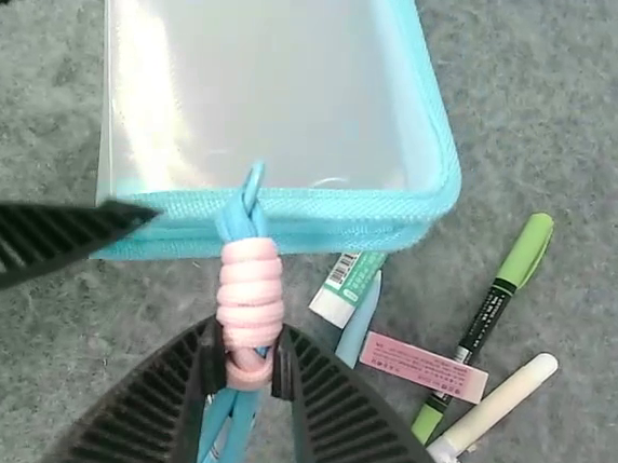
The breadth of the pink eraser is about 16 mm.
The distance from the green pen at <488, 308> to the light blue pen at <353, 313> is 72 mm.
Lengthwise, the pink eraser comes in at around 59 mm.
Straight-line distance, the pink eraser at <424, 368> to the white marker at <494, 414>: 51 mm.
